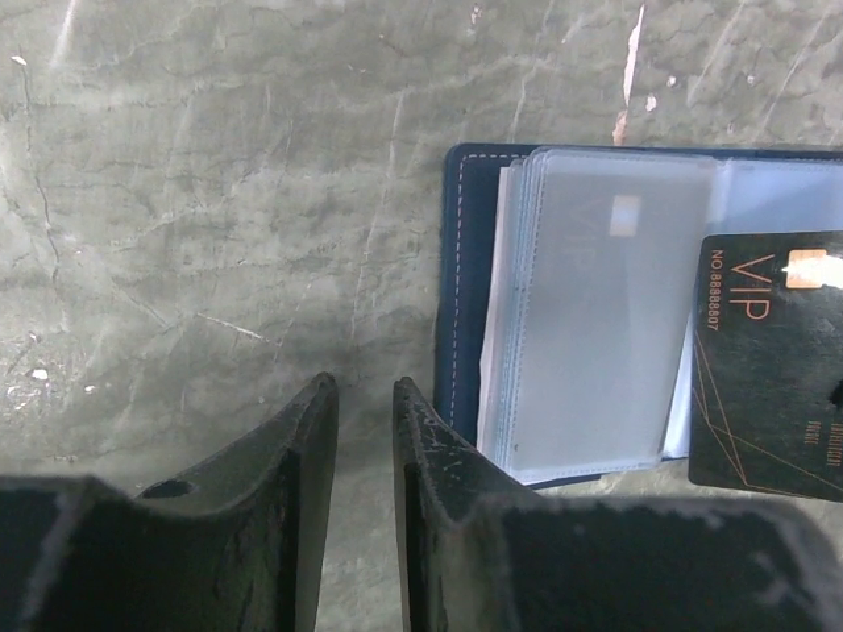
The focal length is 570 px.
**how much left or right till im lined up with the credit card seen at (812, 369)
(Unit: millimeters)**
It's 127 mm right.

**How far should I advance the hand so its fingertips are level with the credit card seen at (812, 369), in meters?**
It's 0.011 m.

